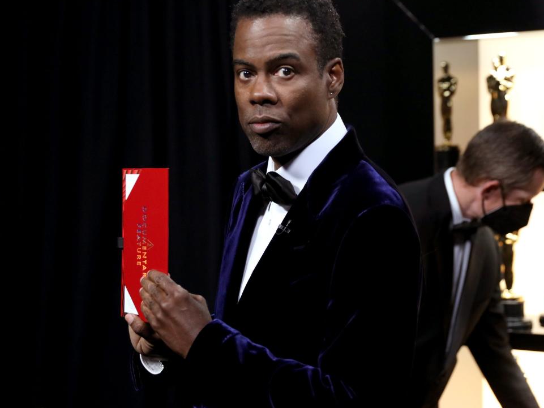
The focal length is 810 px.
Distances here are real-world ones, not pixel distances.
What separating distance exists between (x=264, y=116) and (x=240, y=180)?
0.31 meters

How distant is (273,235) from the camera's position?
1.25 m

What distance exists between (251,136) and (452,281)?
4.74 ft

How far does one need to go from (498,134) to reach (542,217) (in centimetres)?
57

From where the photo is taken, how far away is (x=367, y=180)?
1.20 m

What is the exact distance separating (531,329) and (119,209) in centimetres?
145

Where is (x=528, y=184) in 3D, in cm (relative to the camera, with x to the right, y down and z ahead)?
(79, -6, 249)

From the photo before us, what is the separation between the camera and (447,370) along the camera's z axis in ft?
8.44

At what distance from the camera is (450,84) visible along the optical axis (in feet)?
8.98

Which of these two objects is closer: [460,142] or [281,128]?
[281,128]

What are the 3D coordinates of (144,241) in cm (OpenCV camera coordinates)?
(-19, 6, 124)

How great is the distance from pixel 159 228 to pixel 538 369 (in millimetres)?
2108

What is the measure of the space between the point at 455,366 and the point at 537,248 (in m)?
0.51

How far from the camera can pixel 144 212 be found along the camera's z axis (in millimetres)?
1241

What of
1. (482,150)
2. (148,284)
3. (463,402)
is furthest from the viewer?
(463,402)

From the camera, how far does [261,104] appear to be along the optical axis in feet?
4.00

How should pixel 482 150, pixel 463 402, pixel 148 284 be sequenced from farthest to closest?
pixel 463 402 > pixel 482 150 > pixel 148 284

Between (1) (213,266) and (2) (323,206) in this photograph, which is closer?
(2) (323,206)

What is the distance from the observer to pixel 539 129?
2.84m

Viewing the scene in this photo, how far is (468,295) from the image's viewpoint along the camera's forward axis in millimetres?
2560

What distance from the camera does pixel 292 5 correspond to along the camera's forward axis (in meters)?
1.23

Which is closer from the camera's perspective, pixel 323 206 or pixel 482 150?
pixel 323 206

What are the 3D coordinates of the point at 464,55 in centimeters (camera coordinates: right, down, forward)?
(66, -51, 275)
